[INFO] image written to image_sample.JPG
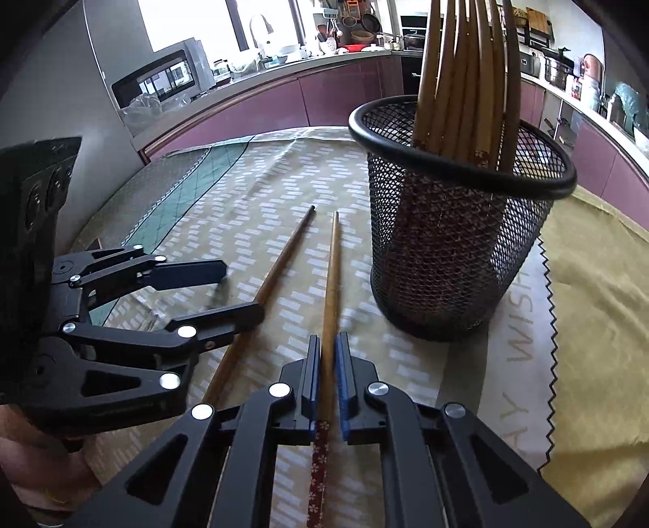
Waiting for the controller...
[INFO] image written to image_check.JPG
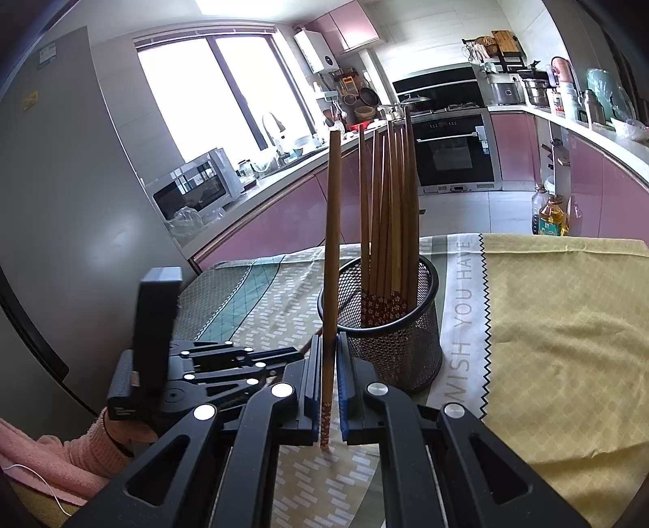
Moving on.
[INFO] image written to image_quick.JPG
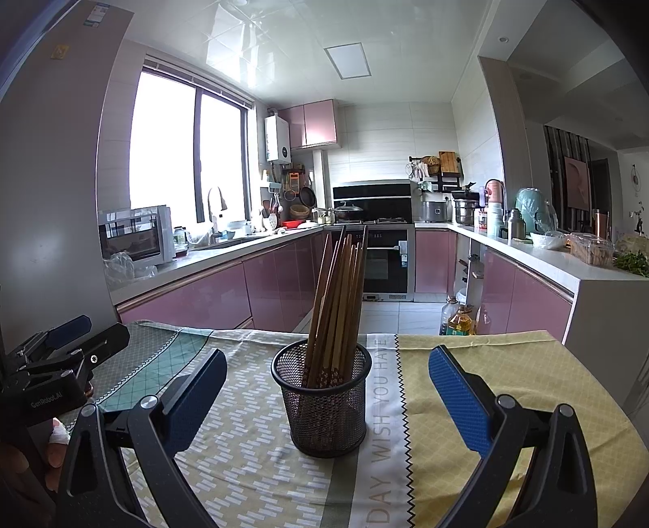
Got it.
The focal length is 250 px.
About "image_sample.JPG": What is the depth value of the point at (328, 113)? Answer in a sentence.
In camera coordinates, the point at (328, 113) has a depth of 108.0 centimetres.

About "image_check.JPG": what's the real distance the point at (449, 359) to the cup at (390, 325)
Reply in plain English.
Straight-line distance, the point at (449, 359) to the cup at (390, 325): 10.7 centimetres.

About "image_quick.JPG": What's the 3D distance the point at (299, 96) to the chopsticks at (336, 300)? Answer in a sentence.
Between the point at (299, 96) and the chopsticks at (336, 300), the distance is 275.5 centimetres.

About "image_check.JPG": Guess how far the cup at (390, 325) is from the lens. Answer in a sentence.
Measured from the camera, the cup at (390, 325) is 14.0 centimetres away.

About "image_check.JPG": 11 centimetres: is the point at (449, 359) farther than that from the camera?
Yes

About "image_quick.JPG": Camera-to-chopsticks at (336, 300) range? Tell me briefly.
The depth of the chopsticks at (336, 300) is 25.2 centimetres.

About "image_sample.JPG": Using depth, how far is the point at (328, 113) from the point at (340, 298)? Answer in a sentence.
The real-world distance between the point at (328, 113) and the point at (340, 298) is approximately 128.3 centimetres.

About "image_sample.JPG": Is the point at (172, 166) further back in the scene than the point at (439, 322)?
Yes

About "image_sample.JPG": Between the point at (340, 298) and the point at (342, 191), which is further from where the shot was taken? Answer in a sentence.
Comparing the point at (340, 298) and the point at (342, 191), the more distant object is the point at (342, 191).

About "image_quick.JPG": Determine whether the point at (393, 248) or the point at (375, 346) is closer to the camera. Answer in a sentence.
From the camera's viewpoint, the closer of the point at (393, 248) and the point at (375, 346) is the point at (375, 346).

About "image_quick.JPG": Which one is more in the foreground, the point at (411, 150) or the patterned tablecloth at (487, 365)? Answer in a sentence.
Between the point at (411, 150) and the patterned tablecloth at (487, 365), the lens is nearest to the patterned tablecloth at (487, 365).

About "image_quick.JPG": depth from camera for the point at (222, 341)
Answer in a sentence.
In camera coordinates, the point at (222, 341) has a depth of 42.0 centimetres.

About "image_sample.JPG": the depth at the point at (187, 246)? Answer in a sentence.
The point at (187, 246) appears at a camera distance of 20.4 centimetres.

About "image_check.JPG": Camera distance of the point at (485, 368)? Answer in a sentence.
From the lens, the point at (485, 368) is about 17.5 centimetres away.

